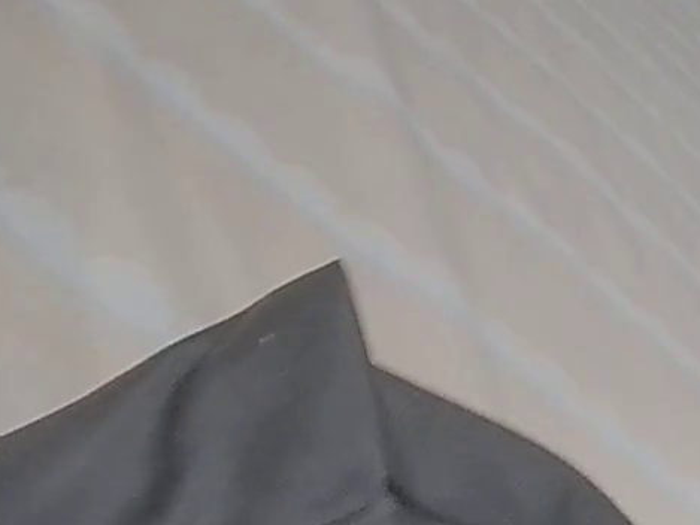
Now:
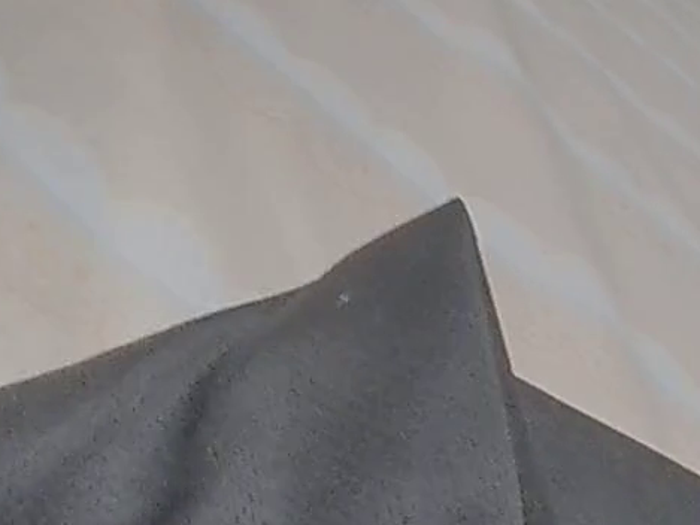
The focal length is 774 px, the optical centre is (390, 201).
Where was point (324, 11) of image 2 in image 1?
[232, 61]
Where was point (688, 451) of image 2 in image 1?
[519, 405]
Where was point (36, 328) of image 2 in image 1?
[56, 365]
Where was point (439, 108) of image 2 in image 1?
[327, 139]
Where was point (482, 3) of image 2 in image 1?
[365, 25]
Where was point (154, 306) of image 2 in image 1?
[130, 338]
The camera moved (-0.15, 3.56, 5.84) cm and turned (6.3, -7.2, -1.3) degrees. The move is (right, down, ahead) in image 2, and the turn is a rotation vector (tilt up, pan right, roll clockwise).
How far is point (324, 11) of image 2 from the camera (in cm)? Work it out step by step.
In image 1: (232, 61)
Lens distortion: small
With the camera's turn undone = (232, 61) rotated by (-6.3, 7.2, 1.3) degrees = (335, 147)
Shift in y = 147 - 11 = 136 px
Pixels from centre = 147 - 201 = -54 px
Depth = (focal length * move down - pixels from centre * move ahead) / shift = (774 * 3.56 - (-54) * 5.84) / 136 = (2755.44 - (-315.36)) / 136 = 3070.8 / 136 = 22.6 cm
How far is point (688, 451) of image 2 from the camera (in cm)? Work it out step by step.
In image 1: (519, 405)
Lens distortion: too large to triangulate
Estimated depth: about 18.1 cm
